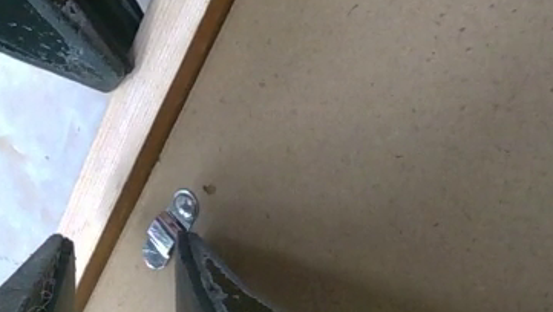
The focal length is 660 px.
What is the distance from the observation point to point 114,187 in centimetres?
15.5

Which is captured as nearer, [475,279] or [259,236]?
[475,279]

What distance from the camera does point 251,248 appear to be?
142 millimetres

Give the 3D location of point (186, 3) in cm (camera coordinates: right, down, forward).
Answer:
(-1.9, -3.1, 13.5)

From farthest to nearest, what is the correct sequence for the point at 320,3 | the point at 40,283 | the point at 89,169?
the point at 89,169
the point at 320,3
the point at 40,283

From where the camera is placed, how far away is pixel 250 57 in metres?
0.135

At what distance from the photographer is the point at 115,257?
16.6 cm

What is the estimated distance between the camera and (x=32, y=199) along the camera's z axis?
207 millimetres

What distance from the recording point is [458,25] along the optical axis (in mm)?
112

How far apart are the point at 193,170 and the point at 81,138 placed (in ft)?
0.190

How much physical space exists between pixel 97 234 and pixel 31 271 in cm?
5.0

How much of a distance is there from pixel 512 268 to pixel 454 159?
1.9cm

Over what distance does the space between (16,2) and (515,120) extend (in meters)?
0.091

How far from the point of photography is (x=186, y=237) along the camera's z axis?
14.0 cm

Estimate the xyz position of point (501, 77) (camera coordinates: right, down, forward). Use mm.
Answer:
(34, -12, 110)

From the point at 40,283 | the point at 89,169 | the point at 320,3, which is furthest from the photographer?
the point at 89,169

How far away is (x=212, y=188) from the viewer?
0.476 feet

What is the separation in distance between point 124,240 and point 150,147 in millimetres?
29

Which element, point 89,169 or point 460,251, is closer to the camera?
point 460,251

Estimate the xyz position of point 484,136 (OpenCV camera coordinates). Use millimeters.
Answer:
(32, -3, 113)

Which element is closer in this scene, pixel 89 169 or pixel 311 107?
pixel 311 107

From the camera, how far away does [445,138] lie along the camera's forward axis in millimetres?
116
